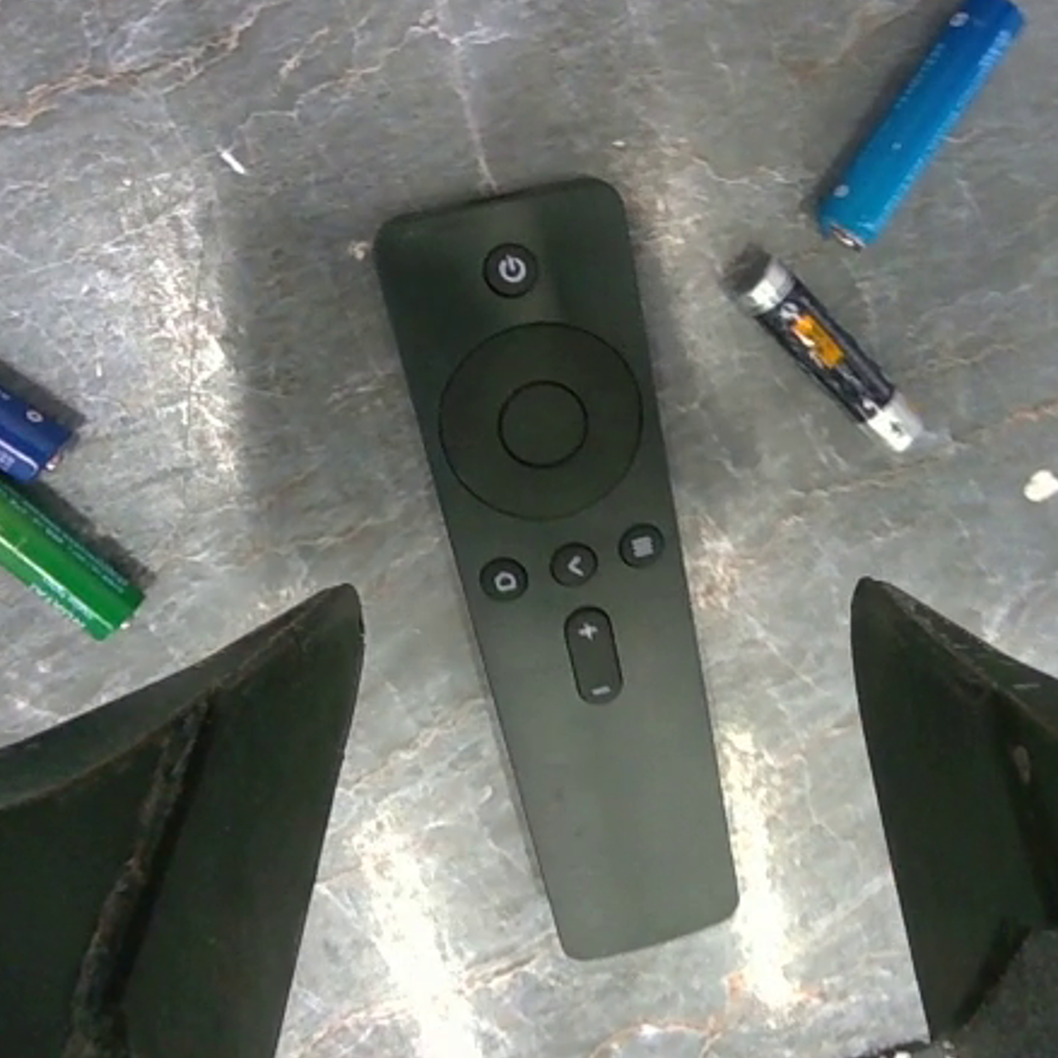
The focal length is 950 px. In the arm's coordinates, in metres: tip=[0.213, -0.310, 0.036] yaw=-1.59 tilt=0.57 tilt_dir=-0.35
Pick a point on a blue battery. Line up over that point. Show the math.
Blue battery: pixel (984, 20)
Spot straight below the gripper: (589, 583)
Error right in the image ≈ 0.063 m
Error up in the image ≈ 0.088 m
Image right, in the arm's axes = (cos(yaw), sin(yaw)) = (cos(-1.59), sin(-1.59)) = (-0.019, -1.000)
Image up, in the arm's axes = (-sin(yaw), cos(yaw)) = (1.000, -0.019)
Move = error right · image right + error up · image up = 0.063 · (-0.019, -1.000) + 0.088 · (1.000, -0.019) = (0.087, -0.065) m
Target = tip + move = (0.213, -0.310) + (0.087, -0.065) = (0.300, -0.375) m
Distance to move = √(0.087² + (-0.065)²) = 0.109 m
Lined up before moving (within 0.02 m)? 0.109 ≥ 0.02, so no
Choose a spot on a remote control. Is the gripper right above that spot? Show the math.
Remote control: pixel (509, 290)
Spot straight below the gripper: (589, 583)
Error right in the image ≈ -0.012 m
Error up in the image ≈ 0.050 m
Image right, in the arm's axes = (cos(yaw), sin(yaw)) = (cos(-1.59), sin(-1.59)) = (-0.019, -1.000)
Image up, in the arm's axes = (-sin(yaw), cos(yaw)) = (1.000, -0.019)
Move = error right · image right + error up · image up = -0.012 · (-0.019, -1.000) + 0.050 · (1.000, -0.019) = (0.050, 0.011) m
Target = tip + move = (0.213, -0.310) + (0.050, 0.011) = (0.263, -0.299) m
Distance to move = √(0.050² + 0.011²) = 0.051 m
Lined up (within 0.02 m)? 0.051 ≥ 0.02, so no
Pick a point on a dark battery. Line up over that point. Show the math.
Dark battery: pixel (772, 290)
Spot straight below the gripper: (589, 583)
Error right in the image ≈ 0.031 m
Error up in the image ≈ 0.048 m
Image right, in the arm's axes = (cos(yaw), sin(yaw)) = (cos(-1.59), sin(-1.59)) = (-0.019, -1.000)
Image up, in the arm's axes = (-sin(yaw), cos(yaw)) = (1.000, -0.019)
Move = error right · image right + error up · image up = 0.031 · (-0.019, -1.000) + 0.048 · (1.000, -0.019) = (0.047, -0.032) m
Target = tip + move = (0.213, -0.310) + (0.047, -0.032) = (0.260, -0.342) m
Distance to move = √(0.047² + (-0.032)²) = 0.057 m
Lined up before moving (within 0.02 m)? 0.057 ≥ 0.02, so no
